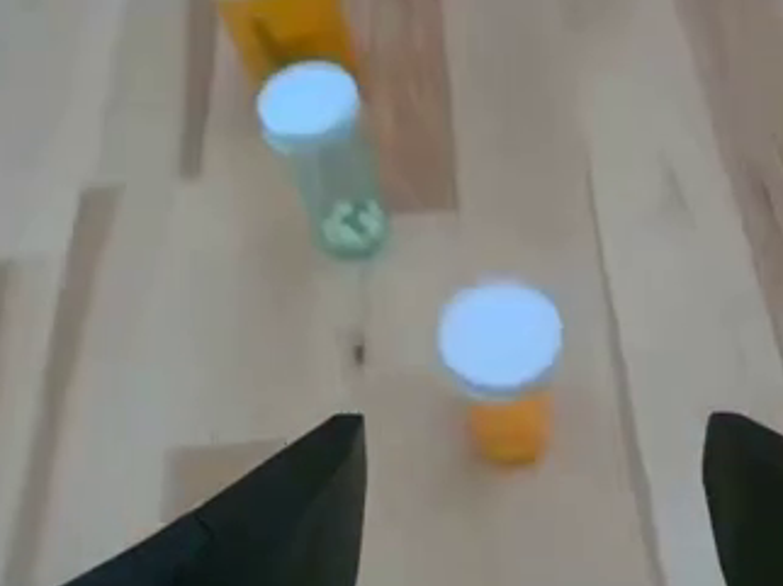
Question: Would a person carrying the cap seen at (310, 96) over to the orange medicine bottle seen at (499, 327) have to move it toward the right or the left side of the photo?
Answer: right

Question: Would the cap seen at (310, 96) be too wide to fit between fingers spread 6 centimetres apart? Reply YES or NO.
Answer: NO

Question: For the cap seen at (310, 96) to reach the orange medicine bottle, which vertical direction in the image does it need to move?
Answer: down

